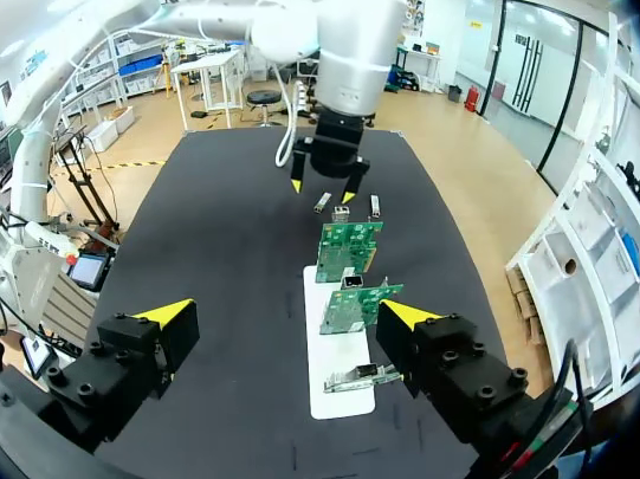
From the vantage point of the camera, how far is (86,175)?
934mm

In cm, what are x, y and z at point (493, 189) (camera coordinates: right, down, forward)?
(166.5, -41.8, 191.9)

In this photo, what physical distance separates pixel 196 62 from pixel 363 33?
208.8cm

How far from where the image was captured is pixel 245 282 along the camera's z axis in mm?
365

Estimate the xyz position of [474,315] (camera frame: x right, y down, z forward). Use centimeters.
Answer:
(26.4, 13.3, 35.2)

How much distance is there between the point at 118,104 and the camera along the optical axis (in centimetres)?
238.7

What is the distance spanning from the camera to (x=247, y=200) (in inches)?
18.72

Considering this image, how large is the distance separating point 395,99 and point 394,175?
3332mm

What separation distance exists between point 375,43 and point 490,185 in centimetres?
235.8

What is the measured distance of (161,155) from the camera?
187.0 centimetres

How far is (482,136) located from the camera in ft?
8.862

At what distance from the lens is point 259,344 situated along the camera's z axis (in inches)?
12.12

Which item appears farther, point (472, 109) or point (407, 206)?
point (472, 109)

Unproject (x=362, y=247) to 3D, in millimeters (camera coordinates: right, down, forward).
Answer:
(50, 10, 292)

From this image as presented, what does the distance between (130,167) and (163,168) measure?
6.183 ft

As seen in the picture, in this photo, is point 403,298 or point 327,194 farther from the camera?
point 327,194

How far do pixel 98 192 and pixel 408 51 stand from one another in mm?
4913

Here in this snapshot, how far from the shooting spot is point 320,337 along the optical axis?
1.045 ft

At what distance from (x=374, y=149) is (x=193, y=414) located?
27.30 inches

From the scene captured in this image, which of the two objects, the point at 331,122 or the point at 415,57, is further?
the point at 415,57

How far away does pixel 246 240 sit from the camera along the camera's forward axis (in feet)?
1.361

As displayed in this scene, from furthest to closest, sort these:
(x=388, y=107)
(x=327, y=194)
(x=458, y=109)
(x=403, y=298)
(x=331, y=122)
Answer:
1. (x=458, y=109)
2. (x=388, y=107)
3. (x=327, y=194)
4. (x=403, y=298)
5. (x=331, y=122)

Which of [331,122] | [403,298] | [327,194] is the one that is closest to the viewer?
[331,122]
